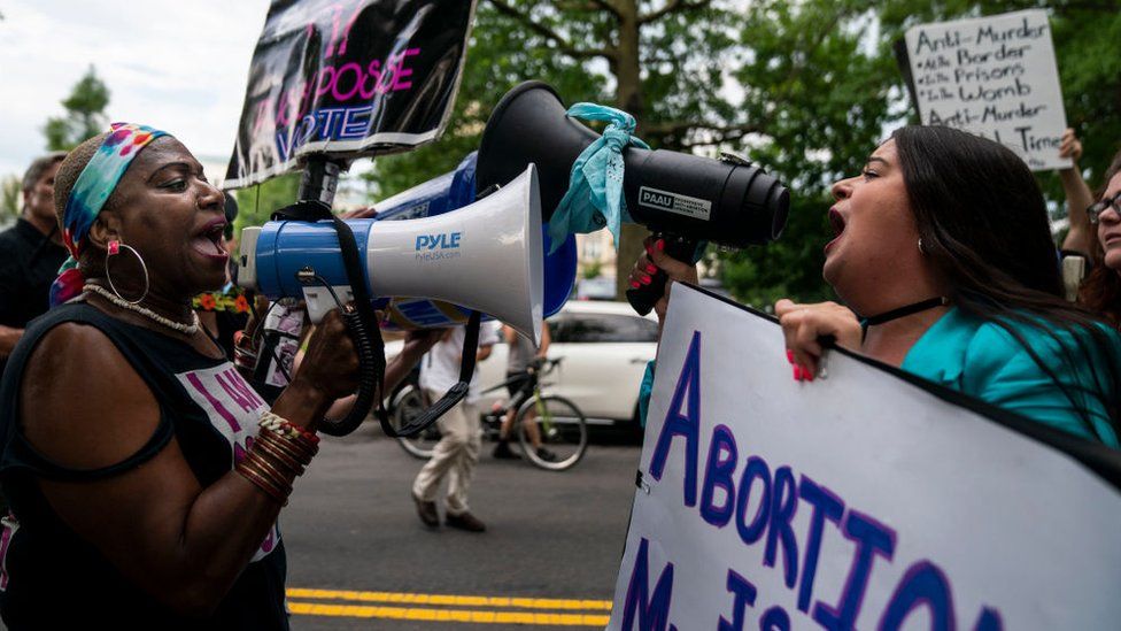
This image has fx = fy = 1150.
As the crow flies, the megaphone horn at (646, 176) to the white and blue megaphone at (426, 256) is 0.29 m.
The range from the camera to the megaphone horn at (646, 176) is 1.41 m.
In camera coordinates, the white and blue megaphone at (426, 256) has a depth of 1.41 m.
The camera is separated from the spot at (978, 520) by 0.99 m.
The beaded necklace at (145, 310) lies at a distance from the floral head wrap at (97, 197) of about 0.15 m.
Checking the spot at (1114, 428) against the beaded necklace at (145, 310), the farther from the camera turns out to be the beaded necklace at (145, 310).
